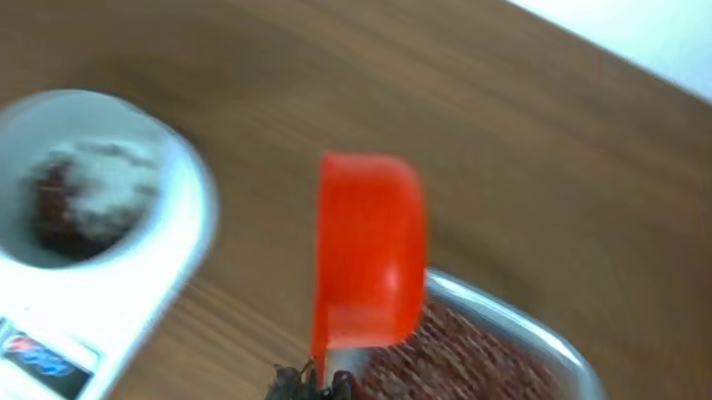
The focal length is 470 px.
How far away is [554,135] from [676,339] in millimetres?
202

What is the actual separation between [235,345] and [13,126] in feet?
0.689

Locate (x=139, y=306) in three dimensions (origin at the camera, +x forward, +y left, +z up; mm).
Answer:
(320, 153, -75)

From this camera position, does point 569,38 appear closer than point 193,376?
No

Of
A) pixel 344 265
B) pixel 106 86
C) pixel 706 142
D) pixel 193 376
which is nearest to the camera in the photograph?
pixel 344 265

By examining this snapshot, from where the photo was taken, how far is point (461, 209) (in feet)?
1.353

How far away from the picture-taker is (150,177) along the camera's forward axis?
33.1 cm

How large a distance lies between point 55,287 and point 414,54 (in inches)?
14.27

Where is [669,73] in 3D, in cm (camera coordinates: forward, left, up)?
(48.6, -30.6, 12.4)

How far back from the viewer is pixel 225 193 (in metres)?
0.381

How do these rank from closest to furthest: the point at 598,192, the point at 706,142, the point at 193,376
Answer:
the point at 193,376
the point at 598,192
the point at 706,142

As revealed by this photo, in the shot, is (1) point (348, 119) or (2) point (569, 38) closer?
(1) point (348, 119)

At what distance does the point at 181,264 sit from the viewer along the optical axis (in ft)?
1.064

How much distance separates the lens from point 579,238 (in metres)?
0.422

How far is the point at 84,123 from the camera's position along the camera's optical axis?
12.30 inches

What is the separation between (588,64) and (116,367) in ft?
1.643

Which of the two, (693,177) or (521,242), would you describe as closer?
(521,242)

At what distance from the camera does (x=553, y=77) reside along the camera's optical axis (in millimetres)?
476

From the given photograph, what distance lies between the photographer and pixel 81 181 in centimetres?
32.3

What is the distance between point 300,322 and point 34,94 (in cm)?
29.6

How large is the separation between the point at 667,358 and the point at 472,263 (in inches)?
7.07

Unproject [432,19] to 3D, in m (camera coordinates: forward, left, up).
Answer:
(0.476, -0.075, 0.177)

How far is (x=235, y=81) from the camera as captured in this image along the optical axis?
0.417m
